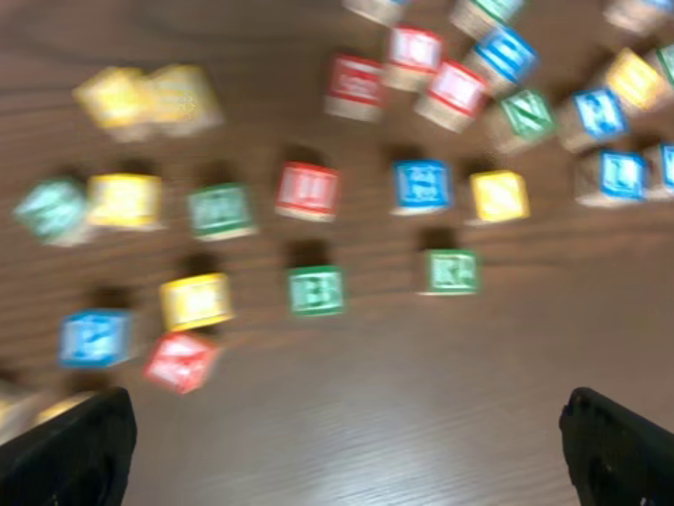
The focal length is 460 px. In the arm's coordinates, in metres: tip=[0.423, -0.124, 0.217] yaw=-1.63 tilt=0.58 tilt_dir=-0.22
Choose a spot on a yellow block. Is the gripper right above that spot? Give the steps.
Yellow block: at (193, 295)
Going straight down, the gripper lands at: (307, 340)
Offset right in the picture ~ -0.072 m
Offset up in the picture ~ 0.028 m
Picture right, in the arm's axes = (cos(yaw), sin(yaw)) = (cos(-1.63), sin(-1.63)) = (-0.059, -0.998)
Picture up, in the arm's axes = (-sin(yaw), cos(yaw)) = (0.998, -0.059)
Move = offset right * picture right + offset up * picture up = -0.072 * (-0.059, -0.998) + 0.028 * (0.998, -0.059) = (0.032, 0.070) m
New position = tip + move = (0.423, -0.124) + (0.032, 0.070) = (0.455, -0.054) m
Distance to move = sqrt(0.032**2 + 0.070**2) = 0.077 m
Lined up (within 0.02 m)? 0.077 >= 0.02, so no
